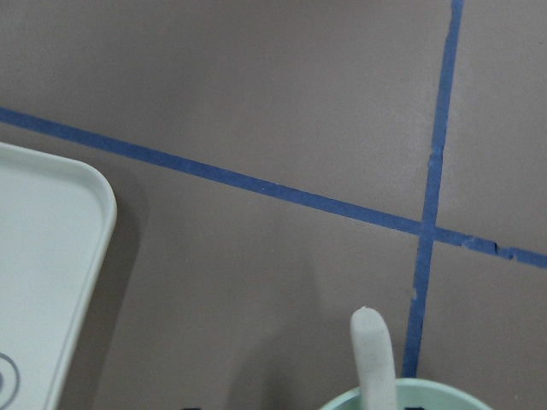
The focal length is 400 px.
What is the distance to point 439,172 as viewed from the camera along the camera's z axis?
27.8cm

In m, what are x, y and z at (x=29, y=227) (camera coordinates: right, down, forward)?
(-0.150, 0.012, 0.244)

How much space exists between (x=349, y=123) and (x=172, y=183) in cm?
13.0

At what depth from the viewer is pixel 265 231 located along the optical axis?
0.257 meters

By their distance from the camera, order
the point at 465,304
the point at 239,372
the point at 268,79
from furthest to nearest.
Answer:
the point at 268,79
the point at 465,304
the point at 239,372

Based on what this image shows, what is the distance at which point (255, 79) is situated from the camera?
28.9 cm

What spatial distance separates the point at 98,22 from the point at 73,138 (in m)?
0.095

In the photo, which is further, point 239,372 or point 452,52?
point 452,52

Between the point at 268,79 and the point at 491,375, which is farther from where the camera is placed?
the point at 268,79

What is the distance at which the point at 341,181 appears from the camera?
27.1 centimetres

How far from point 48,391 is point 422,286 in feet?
0.750

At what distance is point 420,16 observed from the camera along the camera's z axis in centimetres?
31.6

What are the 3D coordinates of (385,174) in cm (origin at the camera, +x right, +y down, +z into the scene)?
(7.7, -2.3, 27.5)

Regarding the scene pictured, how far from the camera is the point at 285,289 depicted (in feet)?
0.812

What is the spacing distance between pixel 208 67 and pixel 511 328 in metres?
0.269

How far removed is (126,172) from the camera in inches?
10.27

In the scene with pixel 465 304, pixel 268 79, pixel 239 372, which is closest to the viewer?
pixel 239 372

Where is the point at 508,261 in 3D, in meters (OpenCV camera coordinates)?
(0.156, 0.036, 0.264)

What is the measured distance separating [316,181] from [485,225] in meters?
0.119

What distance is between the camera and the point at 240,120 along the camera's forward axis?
10.97 inches

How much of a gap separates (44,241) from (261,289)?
13.6 centimetres

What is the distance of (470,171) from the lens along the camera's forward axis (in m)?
0.280

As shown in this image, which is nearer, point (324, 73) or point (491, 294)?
point (491, 294)
